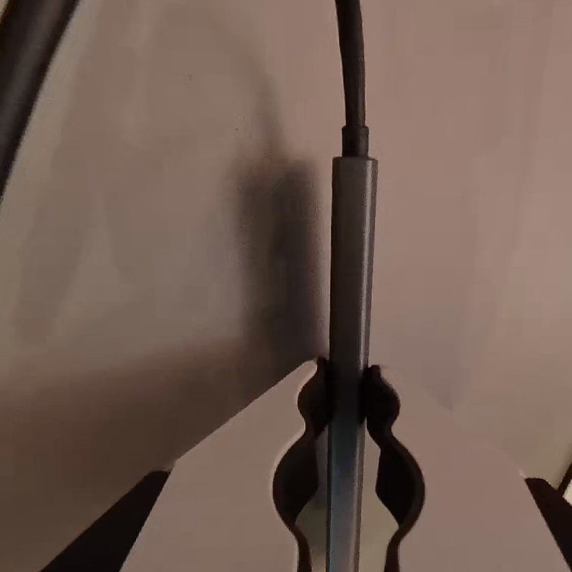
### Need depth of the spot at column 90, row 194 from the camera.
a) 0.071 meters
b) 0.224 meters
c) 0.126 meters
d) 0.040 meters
c

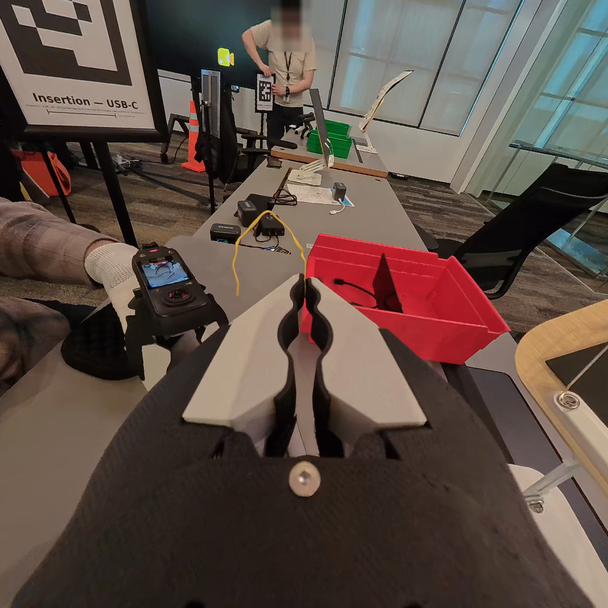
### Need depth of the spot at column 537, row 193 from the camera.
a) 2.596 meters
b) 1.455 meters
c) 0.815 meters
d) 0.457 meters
c

